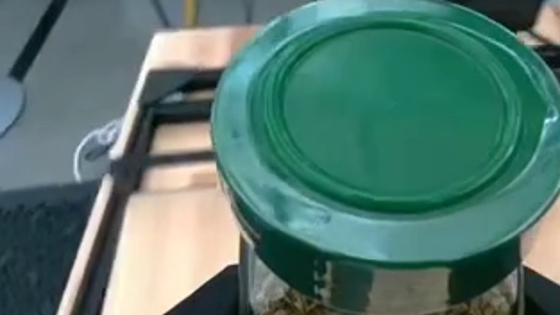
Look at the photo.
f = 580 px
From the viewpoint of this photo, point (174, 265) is 0.357 meters away.
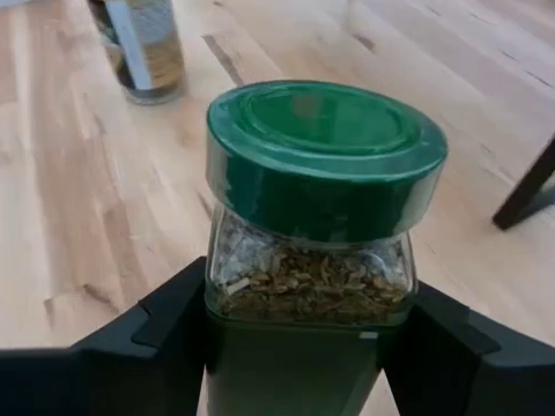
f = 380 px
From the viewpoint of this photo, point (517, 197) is 0.219 meters away.
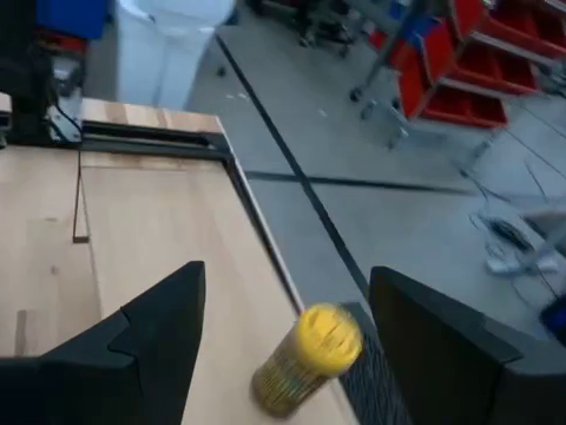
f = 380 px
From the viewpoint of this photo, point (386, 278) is 0.099 meters away.
